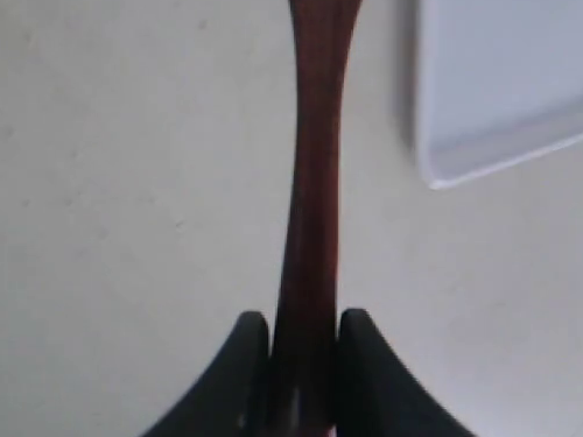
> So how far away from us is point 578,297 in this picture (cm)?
I'd estimate 51.7 cm.
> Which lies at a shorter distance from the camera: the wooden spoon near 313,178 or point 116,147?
The wooden spoon near 313,178 is closer to the camera.
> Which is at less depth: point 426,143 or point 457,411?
The closer one is point 426,143.
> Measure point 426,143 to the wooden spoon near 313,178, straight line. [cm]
The distance is about 26.7 cm.
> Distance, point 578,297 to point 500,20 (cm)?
Just about 28.6 cm.
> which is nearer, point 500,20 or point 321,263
Point 321,263 is nearer the lens.
